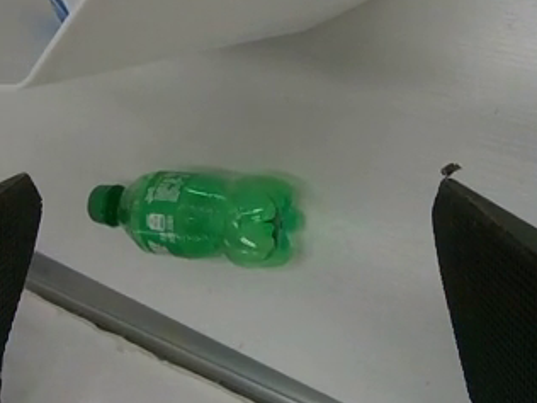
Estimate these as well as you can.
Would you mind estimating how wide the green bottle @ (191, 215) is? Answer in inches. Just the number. 2.2
